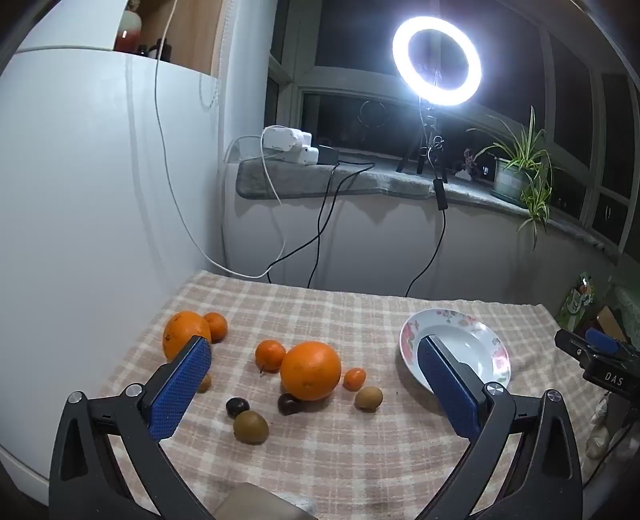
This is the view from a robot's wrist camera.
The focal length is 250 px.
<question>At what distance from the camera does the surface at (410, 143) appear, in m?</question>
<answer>about 1.103 meters</answer>
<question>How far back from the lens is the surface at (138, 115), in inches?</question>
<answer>about 8.6 inches</answer>
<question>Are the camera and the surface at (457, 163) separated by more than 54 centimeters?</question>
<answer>yes</answer>
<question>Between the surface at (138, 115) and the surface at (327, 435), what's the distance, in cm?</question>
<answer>about 44.9 centimeters</answer>
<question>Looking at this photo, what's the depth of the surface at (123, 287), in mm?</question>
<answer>about 257 millimeters</answer>
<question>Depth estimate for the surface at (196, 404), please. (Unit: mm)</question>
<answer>about 219 millimeters</answer>
